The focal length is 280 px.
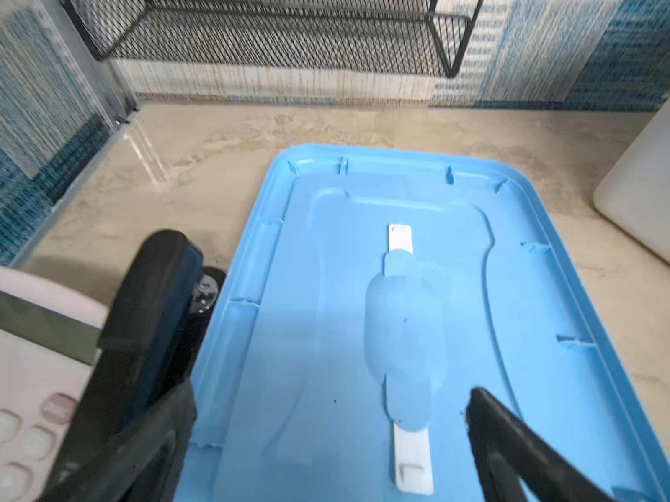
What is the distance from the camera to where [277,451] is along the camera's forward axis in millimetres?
150

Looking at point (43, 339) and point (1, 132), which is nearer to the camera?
point (43, 339)

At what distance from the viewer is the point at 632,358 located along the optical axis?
0.191m

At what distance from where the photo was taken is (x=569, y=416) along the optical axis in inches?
6.49

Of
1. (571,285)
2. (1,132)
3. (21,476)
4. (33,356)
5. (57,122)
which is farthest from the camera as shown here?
(57,122)

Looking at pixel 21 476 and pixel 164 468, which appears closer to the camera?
pixel 164 468

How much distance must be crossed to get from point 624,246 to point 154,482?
1.137 feet

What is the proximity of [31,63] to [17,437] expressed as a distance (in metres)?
0.350

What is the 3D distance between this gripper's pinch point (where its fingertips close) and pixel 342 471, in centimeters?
7.6

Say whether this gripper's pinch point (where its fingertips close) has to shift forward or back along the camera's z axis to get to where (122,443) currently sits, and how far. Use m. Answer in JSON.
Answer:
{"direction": "back", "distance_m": 0.027}

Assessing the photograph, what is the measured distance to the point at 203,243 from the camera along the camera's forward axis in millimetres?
231

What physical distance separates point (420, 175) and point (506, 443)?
0.239 m

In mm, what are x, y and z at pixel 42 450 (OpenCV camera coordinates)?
(-134, 86, 129)

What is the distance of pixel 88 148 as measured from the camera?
35.0 centimetres

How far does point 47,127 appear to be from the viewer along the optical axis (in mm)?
301

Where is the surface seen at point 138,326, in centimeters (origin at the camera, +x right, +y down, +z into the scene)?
(-9.5, 3.4, 13.5)

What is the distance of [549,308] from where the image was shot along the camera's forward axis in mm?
203

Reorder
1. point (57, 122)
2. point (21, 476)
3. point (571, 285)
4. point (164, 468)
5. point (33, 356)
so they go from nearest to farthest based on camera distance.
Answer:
point (164, 468)
point (21, 476)
point (33, 356)
point (571, 285)
point (57, 122)

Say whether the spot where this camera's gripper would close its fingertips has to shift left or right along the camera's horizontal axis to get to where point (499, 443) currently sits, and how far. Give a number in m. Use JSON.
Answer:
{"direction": "right", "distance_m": 0.048}

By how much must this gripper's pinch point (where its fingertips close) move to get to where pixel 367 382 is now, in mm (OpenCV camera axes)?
(21, 25, 75)

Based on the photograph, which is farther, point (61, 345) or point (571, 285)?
point (571, 285)

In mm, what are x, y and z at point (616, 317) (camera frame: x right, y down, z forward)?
(202, 45, 207)

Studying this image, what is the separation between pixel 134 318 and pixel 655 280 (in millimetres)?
361

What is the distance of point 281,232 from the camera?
0.233 m

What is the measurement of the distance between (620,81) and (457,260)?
16.34 inches

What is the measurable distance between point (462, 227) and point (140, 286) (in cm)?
23.6

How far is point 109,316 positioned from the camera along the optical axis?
136 millimetres
